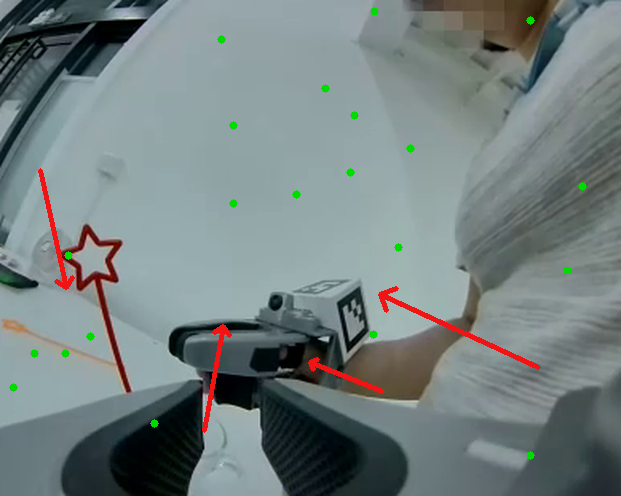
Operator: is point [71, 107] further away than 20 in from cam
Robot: Yes.
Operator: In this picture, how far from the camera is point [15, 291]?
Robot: Approx. 11.2 in.
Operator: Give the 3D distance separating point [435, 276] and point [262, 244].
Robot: Approx. 27.6 in.
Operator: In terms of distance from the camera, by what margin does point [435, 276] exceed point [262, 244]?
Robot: Approx. 6.7 in.
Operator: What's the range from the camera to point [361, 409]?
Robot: Approx. 3.1 in.
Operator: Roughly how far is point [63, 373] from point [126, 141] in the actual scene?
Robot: Approx. 36.7 in.
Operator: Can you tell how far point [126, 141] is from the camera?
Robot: Approx. 29.7 in.
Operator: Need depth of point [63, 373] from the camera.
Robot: Approx. 7.8 in.
